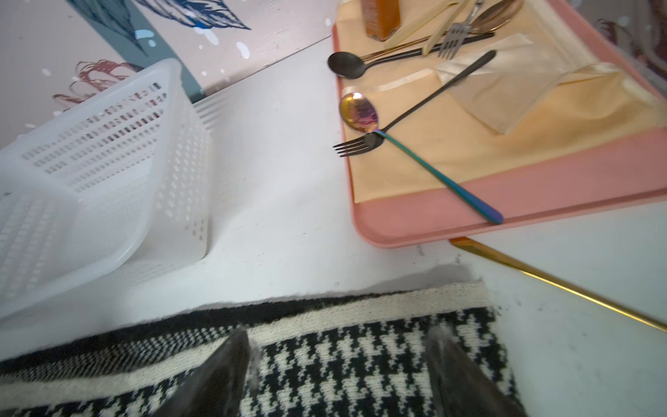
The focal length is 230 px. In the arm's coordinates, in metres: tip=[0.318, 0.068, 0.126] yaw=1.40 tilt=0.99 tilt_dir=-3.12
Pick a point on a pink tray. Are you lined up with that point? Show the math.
Pink tray: pixel (559, 187)
Where the gripper would land if it went straight down: (374, 343)
Error right in the picture ≈ 0.166 m
Error up in the picture ≈ 0.109 m
Picture right, in the arm's axes = (cos(yaw), sin(yaw)) = (cos(1.40), sin(1.40)) = (0.170, 0.985)
Picture up, in the arm's axes = (-sin(yaw), cos(yaw)) = (-0.985, 0.170)
Move = error right * picture right + error up * picture up = 0.166 * (0.170, 0.985) + 0.109 * (-0.985, 0.170) = (-0.079, 0.182) m
Goal = tip + move = (0.318, 0.068) + (-0.079, 0.182) = (0.239, 0.250) m
Distance to move = sqrt((-0.079)^2 + 0.182^2) = 0.198 m
Lined up (within 0.02 m)? 0.198 >= 0.02, so no
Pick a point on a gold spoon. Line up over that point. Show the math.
Gold spoon: pixel (494, 18)
Where the gripper would land if it went straight down: (374, 343)
Error right in the picture ≈ 0.176 m
Error up in the picture ≈ 0.331 m
Picture right, in the arm's axes = (cos(yaw), sin(yaw)) = (cos(1.40), sin(1.40)) = (0.170, 0.985)
Picture up, in the arm's axes = (-sin(yaw), cos(yaw)) = (-0.985, 0.170)
Move = error right * picture right + error up * picture up = 0.176 * (0.170, 0.985) + 0.331 * (-0.985, 0.170) = (-0.296, 0.230) m
Goal = tip + move = (0.318, 0.068) + (-0.296, 0.230) = (0.022, 0.298) m
Distance to move = sqrt((-0.296)^2 + 0.230^2) = 0.375 m
Lined up to begin with (within 0.02 m)? 0.375 >= 0.02, so no
